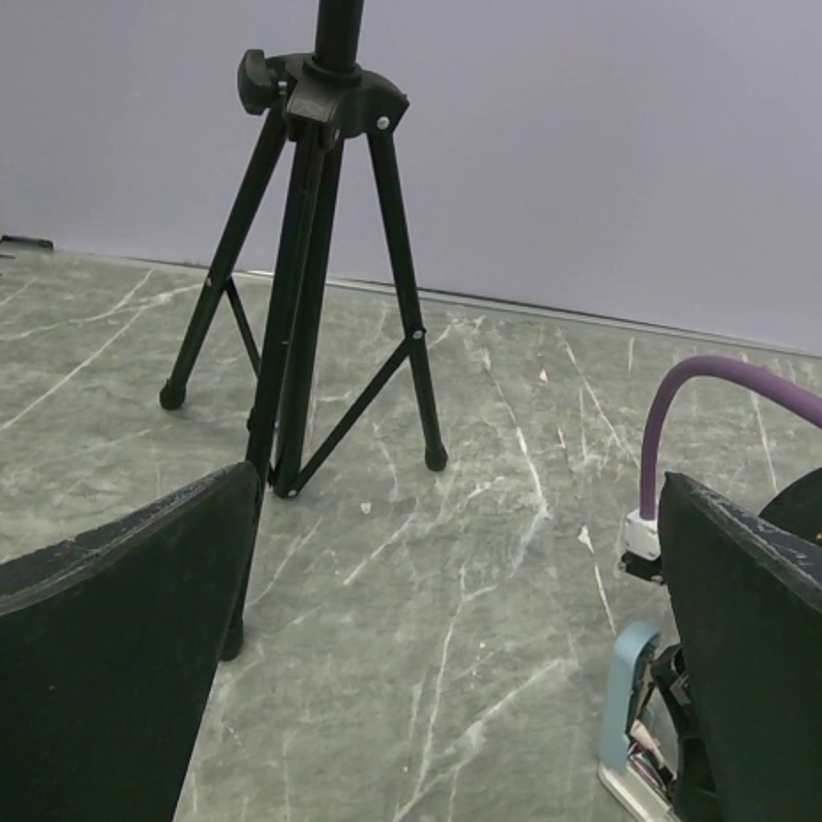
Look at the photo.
**Question:** Compute the distance along the gripper's forward axis from the finger tips to the tripod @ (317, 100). Measure in centimetres.
**Answer:** 21 centimetres

**Question:** Operator question: is the tripod on the right of the gripper?
**Answer:** no

